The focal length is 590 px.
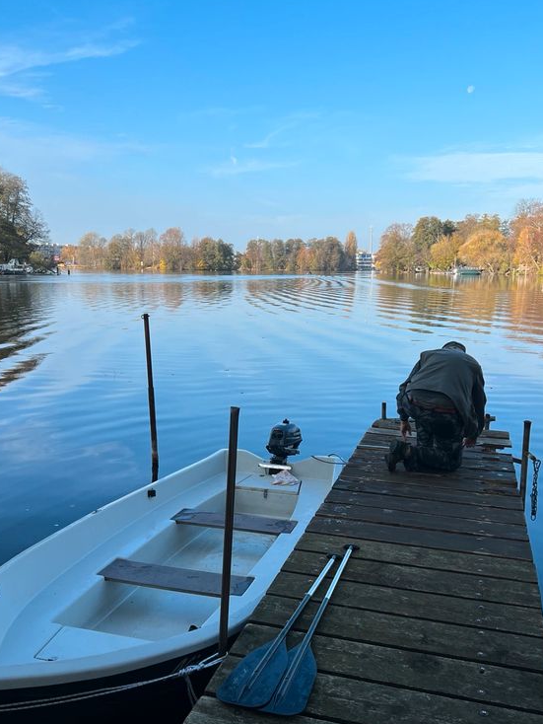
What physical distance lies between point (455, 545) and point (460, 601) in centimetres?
90

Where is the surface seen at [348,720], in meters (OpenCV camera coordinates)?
(0.37, 1.71, 2.74)

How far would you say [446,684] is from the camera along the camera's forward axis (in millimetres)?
3028

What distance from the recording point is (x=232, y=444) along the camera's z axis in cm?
372

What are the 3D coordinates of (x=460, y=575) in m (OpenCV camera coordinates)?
(1.38, 1.56, 4.28)

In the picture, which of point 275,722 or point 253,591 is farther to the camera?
point 253,591

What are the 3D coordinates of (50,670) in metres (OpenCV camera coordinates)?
(-1.25, 1.74, 3.20)

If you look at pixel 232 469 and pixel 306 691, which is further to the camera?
pixel 232 469

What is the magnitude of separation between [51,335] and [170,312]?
42.3ft

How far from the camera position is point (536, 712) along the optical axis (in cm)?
284

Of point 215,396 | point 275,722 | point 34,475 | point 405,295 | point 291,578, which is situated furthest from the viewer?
point 405,295

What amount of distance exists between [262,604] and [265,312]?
34676 millimetres

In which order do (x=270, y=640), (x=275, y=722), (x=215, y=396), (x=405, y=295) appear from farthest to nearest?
(x=405, y=295), (x=215, y=396), (x=270, y=640), (x=275, y=722)

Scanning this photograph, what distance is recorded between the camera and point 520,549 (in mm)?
4754

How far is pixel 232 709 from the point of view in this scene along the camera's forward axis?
2.79 m

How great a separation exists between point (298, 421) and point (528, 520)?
585cm

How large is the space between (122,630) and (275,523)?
206 centimetres

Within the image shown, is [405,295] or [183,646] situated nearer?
[183,646]

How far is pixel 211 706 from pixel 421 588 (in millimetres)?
1818

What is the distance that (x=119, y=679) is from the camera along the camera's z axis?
337 centimetres

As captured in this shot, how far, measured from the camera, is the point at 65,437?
11201mm

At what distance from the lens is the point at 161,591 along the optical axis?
518 centimetres

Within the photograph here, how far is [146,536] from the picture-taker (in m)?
5.87
